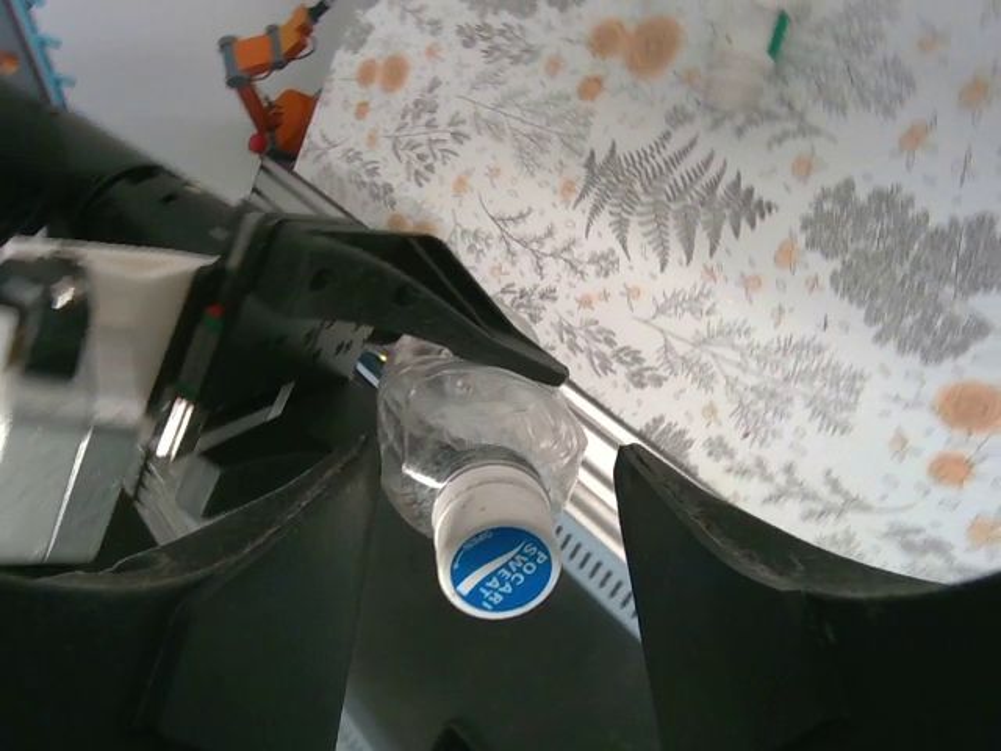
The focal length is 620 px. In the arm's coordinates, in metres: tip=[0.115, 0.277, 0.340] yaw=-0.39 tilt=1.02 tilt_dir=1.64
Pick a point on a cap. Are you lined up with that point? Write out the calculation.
Cap: at (495, 535)
Spot straight below the gripper: (561, 441)
Offset right in the image: about 0.007 m, ignoring height (the point only appears left of the landing spot because of the viewpoint)
Offset up in the image: about -0.017 m
Image right, in the arm's axes = (cos(yaw), sin(yaw)) = (cos(-0.39), sin(-0.39)) = (0.925, -0.380)
Image up, in the arm's axes = (-sin(yaw), cos(yaw)) = (0.380, 0.925)
Move = offset right * image right + offset up * image up = 0.007 * (0.925, -0.380) + (-0.017) * (0.380, 0.925) = (0.000, -0.018) m
Goal = tip + move = (0.115, 0.277) + (0.000, -0.018) = (0.115, 0.259) m
Distance to move = sqrt(0.000^2 + (-0.018)^2) = 0.018 m
Lined up (within 0.02 m)? 0.018 < 0.02, so yes
